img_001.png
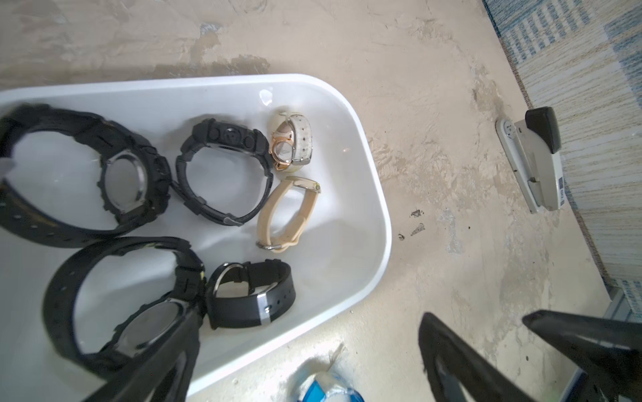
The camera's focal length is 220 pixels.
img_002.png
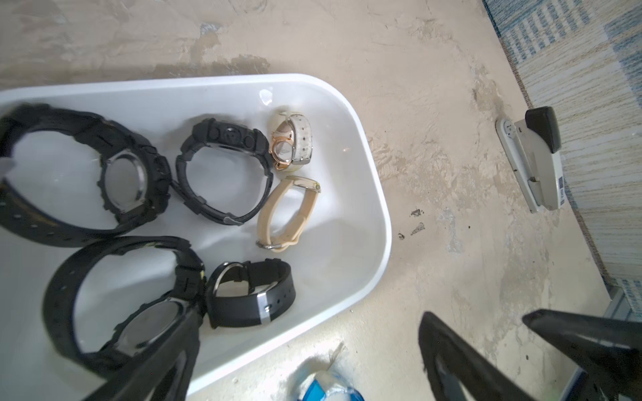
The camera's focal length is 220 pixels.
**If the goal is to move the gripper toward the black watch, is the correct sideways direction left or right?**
left

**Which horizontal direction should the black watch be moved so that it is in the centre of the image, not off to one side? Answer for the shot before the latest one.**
right

